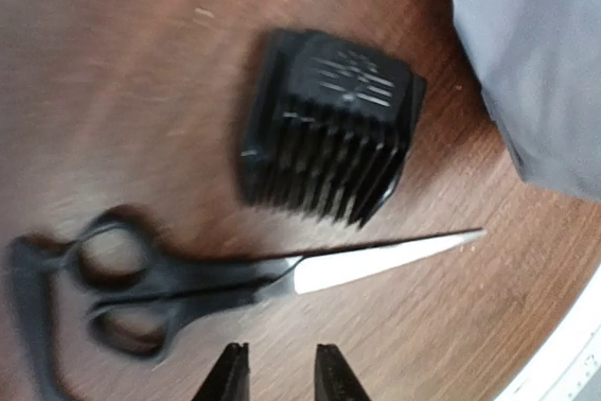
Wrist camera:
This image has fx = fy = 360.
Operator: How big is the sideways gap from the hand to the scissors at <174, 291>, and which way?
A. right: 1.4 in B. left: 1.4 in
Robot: B
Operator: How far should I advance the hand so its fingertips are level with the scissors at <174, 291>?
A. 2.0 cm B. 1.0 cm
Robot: A
